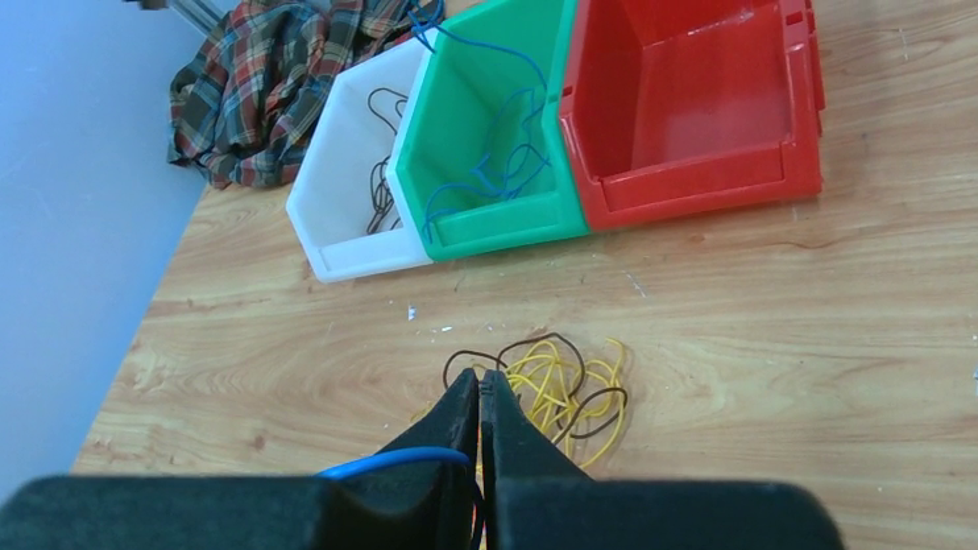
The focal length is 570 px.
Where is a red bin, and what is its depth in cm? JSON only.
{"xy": [691, 91], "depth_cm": 36.5}
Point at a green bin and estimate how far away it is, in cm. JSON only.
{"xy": [475, 75], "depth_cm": 43.5}
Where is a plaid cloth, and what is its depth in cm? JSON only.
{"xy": [249, 91], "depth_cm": 66.3}
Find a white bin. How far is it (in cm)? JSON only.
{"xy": [349, 253], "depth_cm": 43.2}
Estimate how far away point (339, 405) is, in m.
0.428
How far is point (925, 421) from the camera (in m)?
0.225
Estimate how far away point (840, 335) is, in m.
0.256
